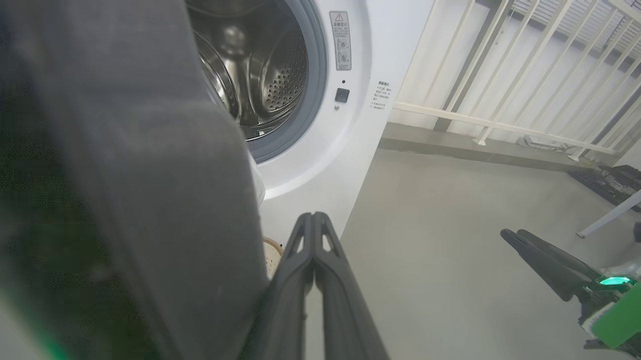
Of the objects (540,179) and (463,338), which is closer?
(463,338)

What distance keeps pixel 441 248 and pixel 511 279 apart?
0.234 metres

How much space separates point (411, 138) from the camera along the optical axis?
1394mm

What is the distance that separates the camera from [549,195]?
4.327 feet

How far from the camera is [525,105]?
1319 millimetres

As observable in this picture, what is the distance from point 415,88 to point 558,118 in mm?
849

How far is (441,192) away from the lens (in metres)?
1.107

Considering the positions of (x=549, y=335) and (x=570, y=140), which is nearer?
(x=549, y=335)

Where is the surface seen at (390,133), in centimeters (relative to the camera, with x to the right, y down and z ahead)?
(39.3, -22.9, 138.2)

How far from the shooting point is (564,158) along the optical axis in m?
1.476

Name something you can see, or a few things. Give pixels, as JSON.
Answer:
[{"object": "table leg", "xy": [611, 214]}, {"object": "blurred door", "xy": [149, 175]}]

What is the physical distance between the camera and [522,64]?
1234mm

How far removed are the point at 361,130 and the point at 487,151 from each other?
4.291ft

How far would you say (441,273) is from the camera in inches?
29.45

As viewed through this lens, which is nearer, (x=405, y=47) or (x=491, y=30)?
(x=405, y=47)

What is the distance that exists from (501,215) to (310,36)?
113.1 centimetres

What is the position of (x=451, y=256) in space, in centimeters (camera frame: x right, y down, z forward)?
(43.1, 26.9, 80.9)

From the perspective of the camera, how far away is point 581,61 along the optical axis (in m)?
1.181
